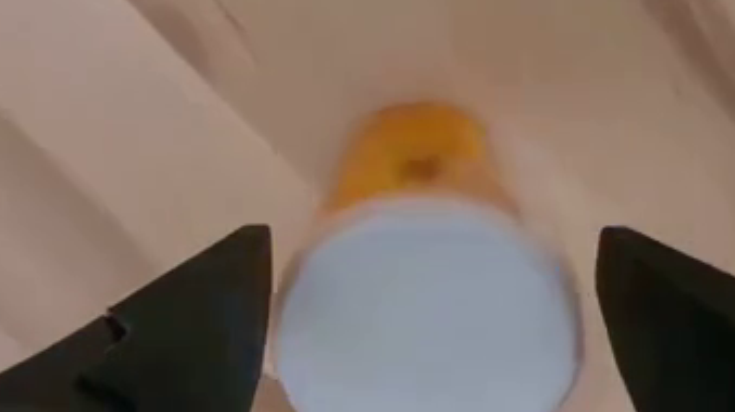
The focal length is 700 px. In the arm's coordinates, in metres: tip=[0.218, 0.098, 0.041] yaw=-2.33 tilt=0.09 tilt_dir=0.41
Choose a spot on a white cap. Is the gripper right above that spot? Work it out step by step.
White cap: at (426, 335)
Where the gripper would land: (444, 251)
Error right in the picture ≈ -0.003 m
Error up in the picture ≈ -0.006 m
Picture right, in the arm's axes = (cos(yaw), sin(yaw)) = (cos(-2.33), sin(-2.33)) = (-0.688, -0.725)
Picture up, in the arm's axes = (-sin(yaw), cos(yaw)) = (0.725, -0.688)
Move = error right · picture right + error up · picture up = -0.003 · (-0.688, -0.725) + (-0.006) · (0.725, -0.688) = (-0.002, 0.006) m
Target = tip + move = (0.218, 0.098) + (-0.002, 0.006) = (0.216, 0.104) m
Distance to move = √((-0.002)² + 0.006²) = 0.006 m
Lined up (within 0.02 m)? 0.006 < 0.02, so yes
